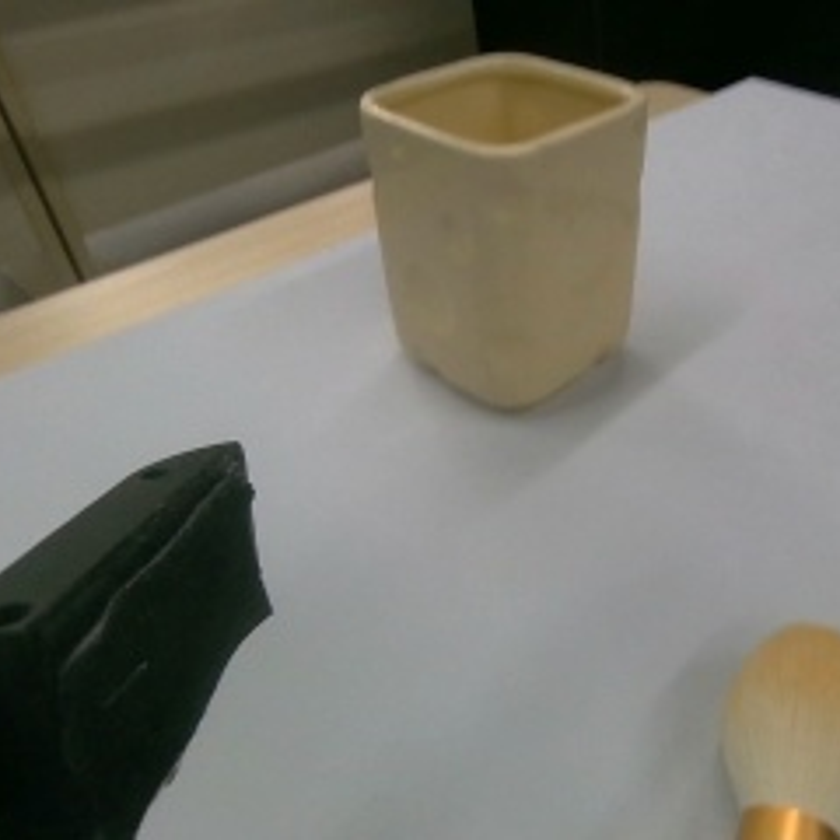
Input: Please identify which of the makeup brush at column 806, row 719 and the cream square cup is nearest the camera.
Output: the makeup brush
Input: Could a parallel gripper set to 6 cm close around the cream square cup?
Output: no
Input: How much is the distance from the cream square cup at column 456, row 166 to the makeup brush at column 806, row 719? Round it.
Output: approximately 18 cm
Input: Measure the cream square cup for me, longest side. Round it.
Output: approximately 14 cm
